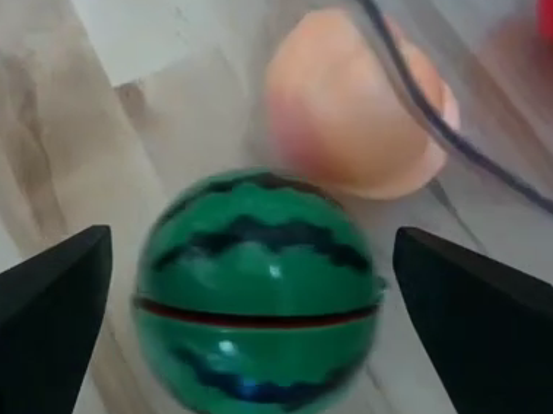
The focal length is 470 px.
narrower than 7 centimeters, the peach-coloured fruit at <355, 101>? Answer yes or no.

Yes

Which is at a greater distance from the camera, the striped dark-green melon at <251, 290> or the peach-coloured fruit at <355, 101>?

peach-coloured fruit

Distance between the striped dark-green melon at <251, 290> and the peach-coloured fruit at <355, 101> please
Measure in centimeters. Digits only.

6.1

